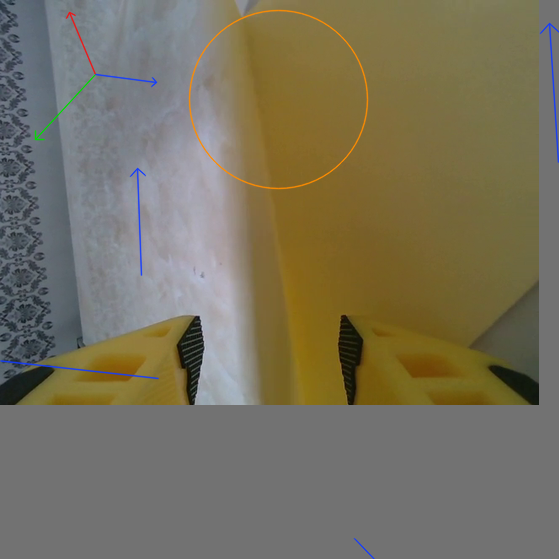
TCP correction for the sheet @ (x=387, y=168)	33 millimeters to the right; 41 millimeters up.
